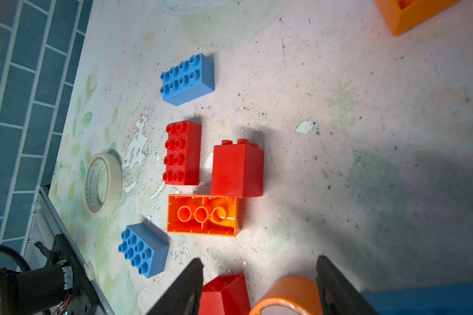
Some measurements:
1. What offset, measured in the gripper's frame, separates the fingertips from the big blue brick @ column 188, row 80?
74 millimetres to the left, 77 millimetres up, 145 millimetres forward
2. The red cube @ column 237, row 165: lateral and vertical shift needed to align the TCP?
14 millimetres to the left, 26 millimetres up
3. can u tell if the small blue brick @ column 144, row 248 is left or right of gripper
left
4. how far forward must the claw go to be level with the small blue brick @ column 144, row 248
79 millimetres
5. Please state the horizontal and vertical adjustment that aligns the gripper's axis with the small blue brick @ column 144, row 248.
129 millimetres to the left, 87 millimetres down
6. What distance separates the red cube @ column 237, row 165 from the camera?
135 millimetres
